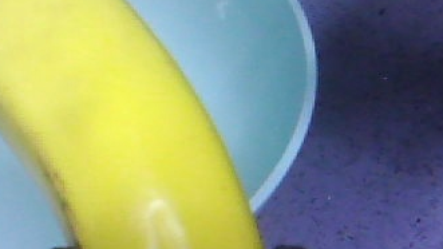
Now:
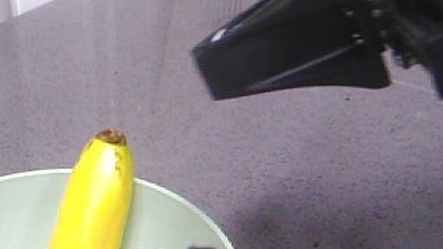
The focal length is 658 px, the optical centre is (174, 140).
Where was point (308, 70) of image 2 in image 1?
moved
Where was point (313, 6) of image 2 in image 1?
moved
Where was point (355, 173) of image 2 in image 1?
out of view
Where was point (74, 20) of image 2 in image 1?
out of view
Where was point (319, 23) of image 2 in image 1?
out of view
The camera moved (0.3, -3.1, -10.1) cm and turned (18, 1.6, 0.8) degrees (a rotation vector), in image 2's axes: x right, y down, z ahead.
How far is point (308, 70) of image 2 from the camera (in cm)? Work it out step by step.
Match in image 1: it moved, so can't triangulate
Depth ≈ 26.4 cm
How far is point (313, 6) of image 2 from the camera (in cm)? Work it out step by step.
Match in image 1: it moved, so can't triangulate
Depth ≈ 24.7 cm
